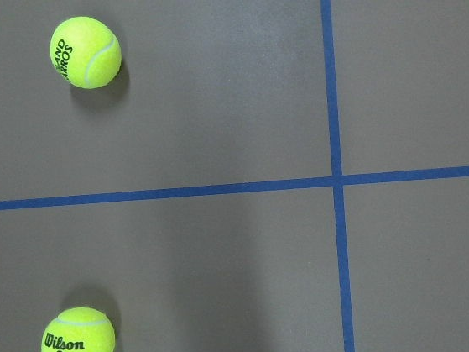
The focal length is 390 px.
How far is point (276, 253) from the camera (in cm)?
40.1
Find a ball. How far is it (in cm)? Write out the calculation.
Pixel: (85, 54)
Opposite edges: (62, 75), (108, 28)
Size in the image = √((108 - 62)² + (75 - 28)²) = 66 px
Physical size ≈ 6.6 cm
Distance from the camera = focal length · physical size / size in the image = 390 · 6.6 / 66 = 39.0 cm
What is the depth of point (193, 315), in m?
0.410
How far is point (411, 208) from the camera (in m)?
0.387
